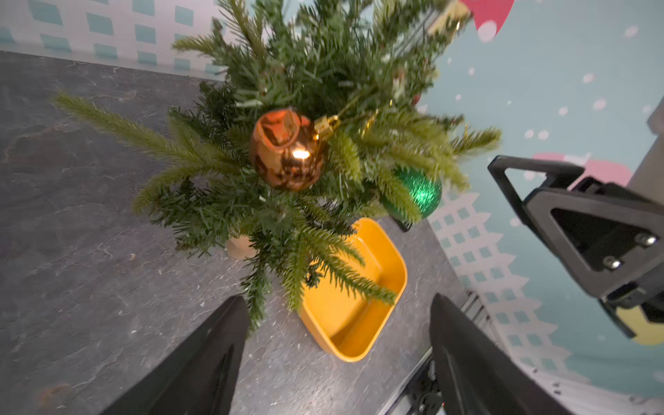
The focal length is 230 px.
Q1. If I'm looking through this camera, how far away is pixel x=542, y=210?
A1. About 16.1cm.

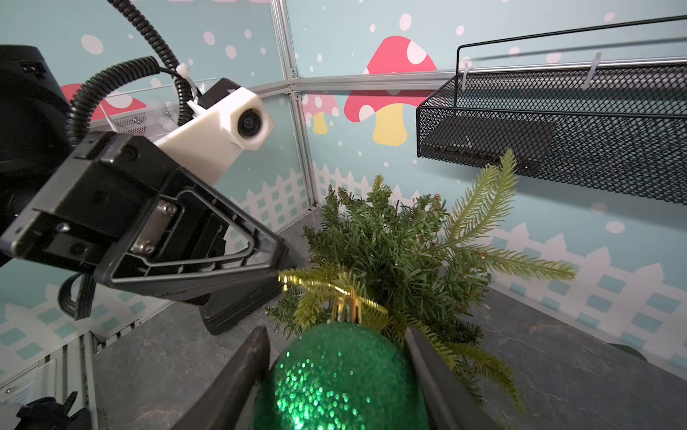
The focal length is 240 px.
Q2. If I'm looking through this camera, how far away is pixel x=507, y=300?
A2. About 54.3cm.

